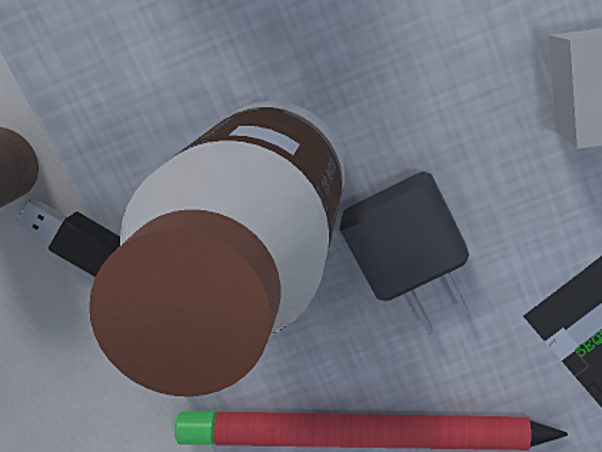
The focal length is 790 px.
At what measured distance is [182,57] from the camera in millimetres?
240

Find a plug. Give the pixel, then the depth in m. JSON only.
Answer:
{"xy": [70, 235], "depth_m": 0.247}

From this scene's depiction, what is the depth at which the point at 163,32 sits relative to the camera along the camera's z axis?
0.239 meters

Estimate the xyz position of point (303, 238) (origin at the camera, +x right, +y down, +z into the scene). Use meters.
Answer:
(0.001, 0.002, 0.159)

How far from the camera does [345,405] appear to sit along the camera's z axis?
0.266m

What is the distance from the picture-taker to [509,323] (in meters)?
0.252

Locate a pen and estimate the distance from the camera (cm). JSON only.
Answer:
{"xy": [361, 431], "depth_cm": 25.7}

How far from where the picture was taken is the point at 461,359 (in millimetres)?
257

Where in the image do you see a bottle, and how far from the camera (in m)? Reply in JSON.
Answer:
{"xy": [220, 251], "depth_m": 0.132}

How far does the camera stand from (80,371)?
0.275 m

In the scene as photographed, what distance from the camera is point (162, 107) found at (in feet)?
0.803

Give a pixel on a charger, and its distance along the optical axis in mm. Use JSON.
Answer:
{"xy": [405, 241], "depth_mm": 227}

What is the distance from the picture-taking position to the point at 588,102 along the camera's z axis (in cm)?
20.2

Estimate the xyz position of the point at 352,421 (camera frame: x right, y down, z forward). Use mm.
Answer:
(17, 64, 259)
